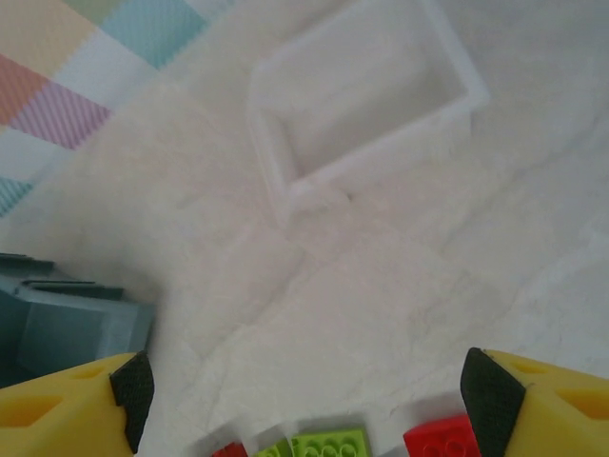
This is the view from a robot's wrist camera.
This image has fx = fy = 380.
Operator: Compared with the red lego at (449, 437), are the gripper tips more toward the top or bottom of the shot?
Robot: The gripper tips are closer to the top edge than the red lego at (449, 437).
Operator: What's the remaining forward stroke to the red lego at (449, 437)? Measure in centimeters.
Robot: Estimated 9.8 centimeters.
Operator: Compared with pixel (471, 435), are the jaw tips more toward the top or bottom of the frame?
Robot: The jaw tips are nearer the top of the frame than pixel (471, 435).
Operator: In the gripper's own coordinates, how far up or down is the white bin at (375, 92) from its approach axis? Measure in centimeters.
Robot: Shift 3.4 centimeters up.
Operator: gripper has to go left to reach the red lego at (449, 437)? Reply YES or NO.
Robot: NO
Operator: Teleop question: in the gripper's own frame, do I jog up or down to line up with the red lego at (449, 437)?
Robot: It's down.
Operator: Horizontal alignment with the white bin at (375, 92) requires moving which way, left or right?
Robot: That's right.
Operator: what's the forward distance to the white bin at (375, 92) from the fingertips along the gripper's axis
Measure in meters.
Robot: 0.294 meters more.
